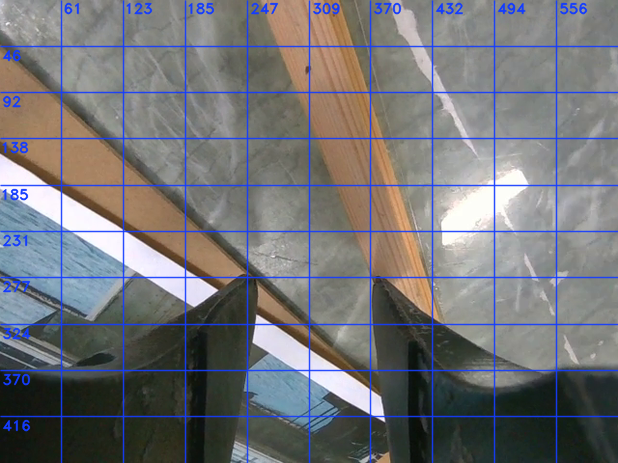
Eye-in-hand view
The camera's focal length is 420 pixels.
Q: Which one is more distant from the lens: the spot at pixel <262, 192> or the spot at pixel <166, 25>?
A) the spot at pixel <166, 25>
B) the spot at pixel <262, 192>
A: B)
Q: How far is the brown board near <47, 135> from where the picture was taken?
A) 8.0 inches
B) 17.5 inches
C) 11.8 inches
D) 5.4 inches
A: D)
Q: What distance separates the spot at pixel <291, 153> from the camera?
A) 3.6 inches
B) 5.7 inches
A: B)
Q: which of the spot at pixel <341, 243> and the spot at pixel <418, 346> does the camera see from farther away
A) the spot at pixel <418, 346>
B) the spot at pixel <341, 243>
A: B)
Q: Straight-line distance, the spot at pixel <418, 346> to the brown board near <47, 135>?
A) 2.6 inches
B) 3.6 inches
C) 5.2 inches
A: C)
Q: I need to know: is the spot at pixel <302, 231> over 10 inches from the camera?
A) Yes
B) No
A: B)
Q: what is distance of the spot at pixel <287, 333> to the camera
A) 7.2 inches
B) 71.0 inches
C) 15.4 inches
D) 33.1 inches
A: A)
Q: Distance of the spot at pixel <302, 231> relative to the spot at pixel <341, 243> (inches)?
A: 0.6 inches.
